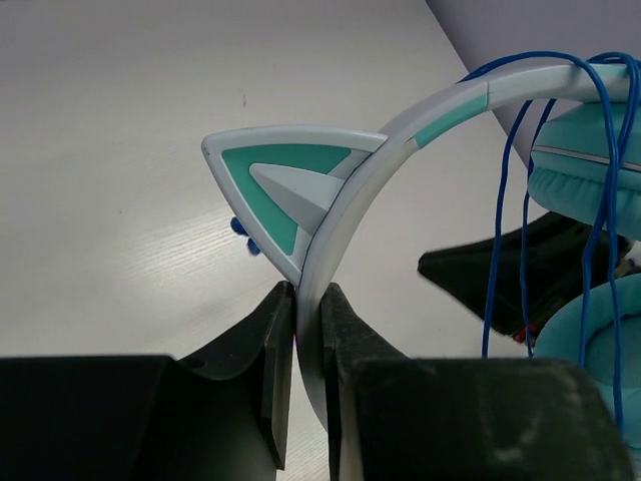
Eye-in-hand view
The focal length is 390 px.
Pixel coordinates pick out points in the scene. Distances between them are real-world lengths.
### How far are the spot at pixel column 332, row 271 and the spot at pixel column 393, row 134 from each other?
45 millimetres

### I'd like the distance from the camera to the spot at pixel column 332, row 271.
123 millimetres

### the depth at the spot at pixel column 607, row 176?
113 millimetres

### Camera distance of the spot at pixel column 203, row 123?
491 millimetres

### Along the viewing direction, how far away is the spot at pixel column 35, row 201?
392 millimetres

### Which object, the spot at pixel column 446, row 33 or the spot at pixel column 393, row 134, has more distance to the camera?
the spot at pixel column 446, row 33

